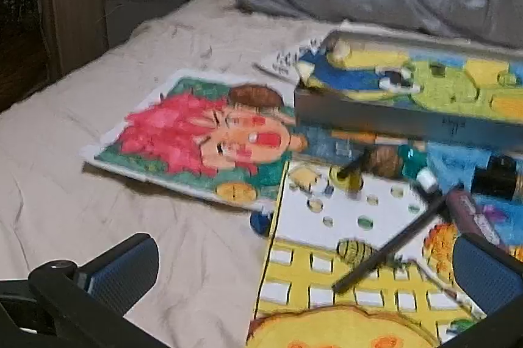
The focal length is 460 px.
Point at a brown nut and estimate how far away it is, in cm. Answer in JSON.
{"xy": [257, 95], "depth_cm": 54.3}
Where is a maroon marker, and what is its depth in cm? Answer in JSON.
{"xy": [475, 215], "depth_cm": 33.3}
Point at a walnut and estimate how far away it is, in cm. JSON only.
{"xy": [381, 160], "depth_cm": 39.6}
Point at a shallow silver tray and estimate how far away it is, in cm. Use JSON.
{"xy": [446, 129], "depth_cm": 45.3}
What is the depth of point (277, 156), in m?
0.429
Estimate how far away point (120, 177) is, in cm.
36.6
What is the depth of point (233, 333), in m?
0.242
